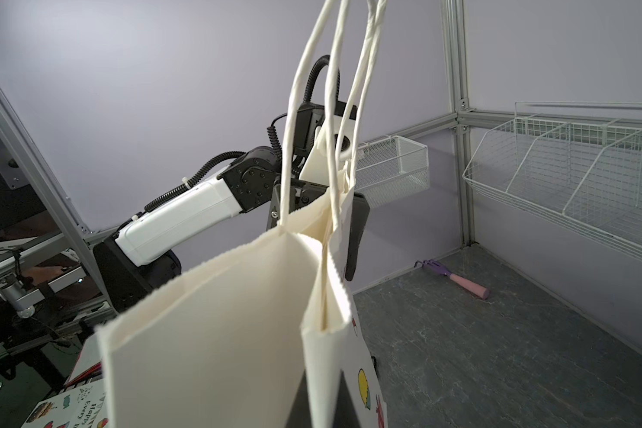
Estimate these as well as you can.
> I'd like the distance from the camera to the bag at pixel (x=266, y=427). A rough figure will do.
7 cm.
